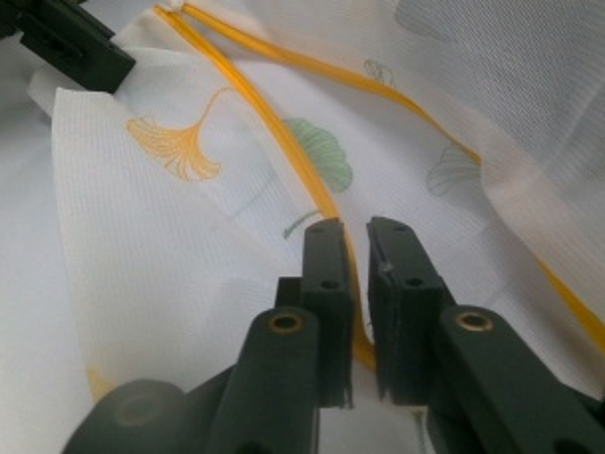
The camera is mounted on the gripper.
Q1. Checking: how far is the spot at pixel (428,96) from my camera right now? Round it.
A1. Roughly 0.16 meters

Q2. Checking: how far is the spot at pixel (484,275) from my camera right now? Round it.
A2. Roughly 0.11 meters

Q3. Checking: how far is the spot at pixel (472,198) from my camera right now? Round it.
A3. Roughly 0.13 meters

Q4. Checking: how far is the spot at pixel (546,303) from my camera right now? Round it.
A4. Roughly 0.10 meters

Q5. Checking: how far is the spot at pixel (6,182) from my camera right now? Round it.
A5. Roughly 0.19 meters

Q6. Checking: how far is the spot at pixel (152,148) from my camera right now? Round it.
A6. Roughly 0.17 meters

